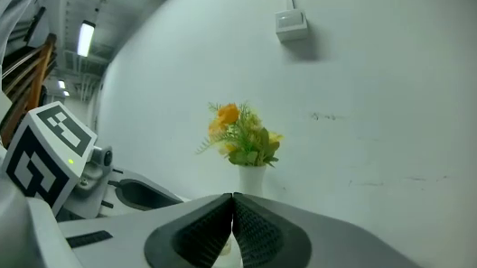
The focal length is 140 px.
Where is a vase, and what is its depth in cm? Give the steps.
Location: (252, 182)
Edge pixels: (239, 179), (262, 181)
Size in the image = sqrt((262 - 239)**2 + (181 - 179)**2) = 23 px
Physical size ~ 4.2 cm
Distance = focal length * physical size / size in the image = 140 * 4.2 / 23 = 25.6 cm
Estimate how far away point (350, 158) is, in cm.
24.7
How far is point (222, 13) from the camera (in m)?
0.518
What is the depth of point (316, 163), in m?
0.283
